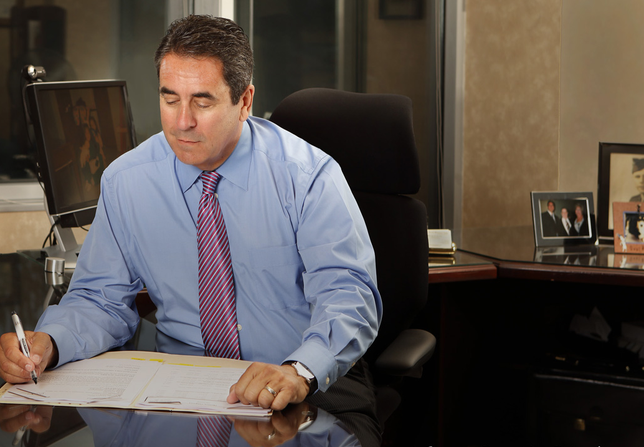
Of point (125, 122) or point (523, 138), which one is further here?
point (523, 138)

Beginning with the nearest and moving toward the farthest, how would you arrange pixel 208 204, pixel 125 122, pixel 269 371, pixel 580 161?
pixel 269 371 < pixel 208 204 < pixel 125 122 < pixel 580 161

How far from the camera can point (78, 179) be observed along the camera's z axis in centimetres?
183

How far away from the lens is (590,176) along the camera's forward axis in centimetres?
273

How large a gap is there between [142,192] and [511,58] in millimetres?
2074

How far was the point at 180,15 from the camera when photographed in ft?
8.60

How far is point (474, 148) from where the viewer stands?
304 centimetres

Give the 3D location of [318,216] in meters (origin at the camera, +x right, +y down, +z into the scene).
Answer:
(-0.01, -0.02, 1.28)

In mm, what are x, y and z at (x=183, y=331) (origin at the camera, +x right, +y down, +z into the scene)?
(-285, 222, 1310)

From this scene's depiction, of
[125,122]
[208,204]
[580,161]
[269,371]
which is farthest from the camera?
[580,161]

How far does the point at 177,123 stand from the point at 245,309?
0.39 meters

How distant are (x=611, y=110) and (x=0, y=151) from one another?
242 centimetres

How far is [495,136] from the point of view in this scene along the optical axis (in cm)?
295

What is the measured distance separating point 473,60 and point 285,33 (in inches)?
35.2

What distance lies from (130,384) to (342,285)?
425 mm

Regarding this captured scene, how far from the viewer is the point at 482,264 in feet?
6.31

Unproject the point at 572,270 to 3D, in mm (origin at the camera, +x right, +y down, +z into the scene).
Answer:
(741, 140, 1867)

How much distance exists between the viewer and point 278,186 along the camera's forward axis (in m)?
1.33

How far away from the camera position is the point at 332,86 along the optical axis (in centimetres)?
309

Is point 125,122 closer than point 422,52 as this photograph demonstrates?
Yes

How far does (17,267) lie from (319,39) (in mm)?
1789

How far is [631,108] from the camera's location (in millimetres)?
2618

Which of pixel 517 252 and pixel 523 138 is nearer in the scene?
pixel 517 252
